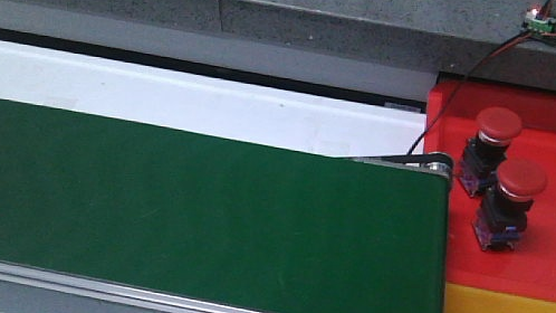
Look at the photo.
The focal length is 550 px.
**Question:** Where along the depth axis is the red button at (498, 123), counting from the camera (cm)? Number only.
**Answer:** 45.7

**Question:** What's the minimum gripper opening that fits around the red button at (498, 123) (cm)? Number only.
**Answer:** 3.6

